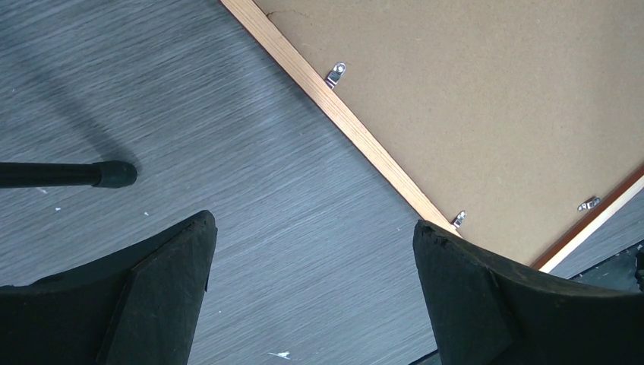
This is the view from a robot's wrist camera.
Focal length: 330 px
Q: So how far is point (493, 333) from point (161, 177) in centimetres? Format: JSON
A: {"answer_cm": 22.6}
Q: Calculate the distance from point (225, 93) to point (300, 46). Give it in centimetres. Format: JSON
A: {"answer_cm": 6.1}
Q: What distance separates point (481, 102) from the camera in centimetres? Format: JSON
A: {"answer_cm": 27.1}
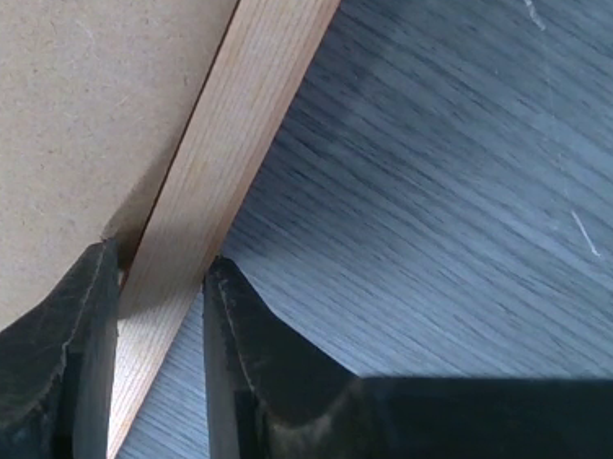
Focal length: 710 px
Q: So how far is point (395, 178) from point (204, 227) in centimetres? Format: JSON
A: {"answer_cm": 3.9}
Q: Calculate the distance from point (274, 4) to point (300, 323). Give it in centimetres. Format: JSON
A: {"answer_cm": 7.6}
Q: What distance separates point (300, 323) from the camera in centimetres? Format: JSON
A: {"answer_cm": 16.7}
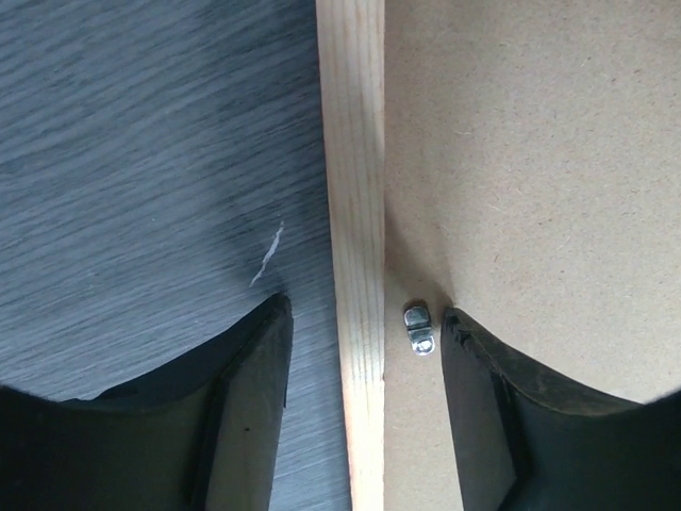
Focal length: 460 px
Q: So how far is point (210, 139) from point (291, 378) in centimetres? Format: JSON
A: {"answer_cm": 9.6}
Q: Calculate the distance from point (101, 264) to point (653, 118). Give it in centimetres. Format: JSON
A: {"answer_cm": 16.3}
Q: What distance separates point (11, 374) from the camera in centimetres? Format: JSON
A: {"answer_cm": 16.3}
